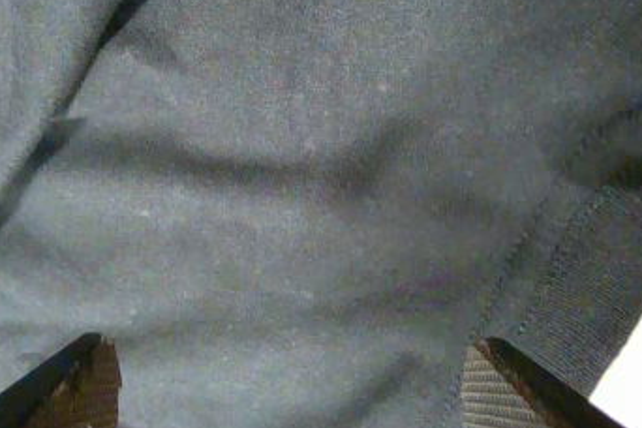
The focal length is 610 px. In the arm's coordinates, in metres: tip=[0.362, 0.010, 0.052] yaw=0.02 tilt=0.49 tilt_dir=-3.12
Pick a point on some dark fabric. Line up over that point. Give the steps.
Dark fabric: pixel (291, 94)
Spot straight below the gripper: (413, 196)
Offset right in the image ≈ -0.033 m
Offset up in the image ≈ 0.020 m
Image right, in the arm's axes = (cos(yaw), sin(yaw)) = (cos(0.02), sin(0.02)) = (1.000, 0.020)
Image up, in the arm's axes = (-sin(yaw), cos(yaw)) = (-0.020, 1.000)
Move = offset right · image right + offset up · image up = -0.033 · (1.000, 0.020) + 0.020 · (-0.020, 1.000) = (-0.033, 0.019) m
New position = tip + move = (0.362, 0.010) + (-0.033, 0.019) = (0.329, 0.029) m
Length of the move = √((-0.033)² + 0.019²) = 0.038 m
Lined up before moving (within 0.02 m)? 0.038 ≥ 0.02, so no
